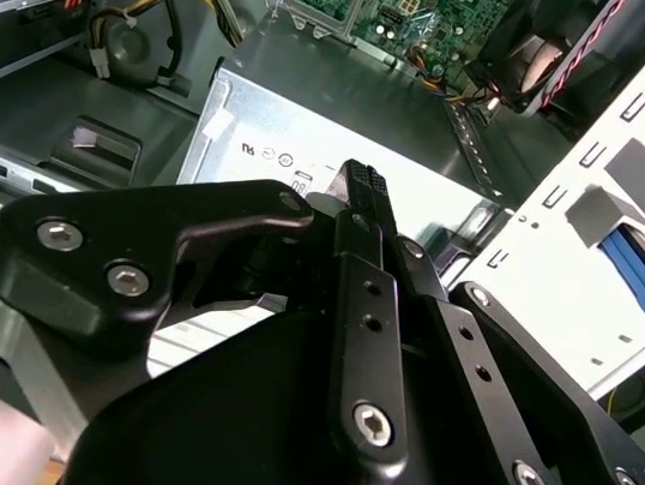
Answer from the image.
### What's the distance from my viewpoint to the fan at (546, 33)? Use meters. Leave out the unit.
0.21

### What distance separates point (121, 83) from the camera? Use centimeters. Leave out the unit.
34

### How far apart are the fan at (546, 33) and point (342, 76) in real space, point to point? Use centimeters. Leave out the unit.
10

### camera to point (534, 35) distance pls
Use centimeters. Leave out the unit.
23

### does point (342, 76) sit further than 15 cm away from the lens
yes

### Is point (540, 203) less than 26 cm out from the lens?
yes

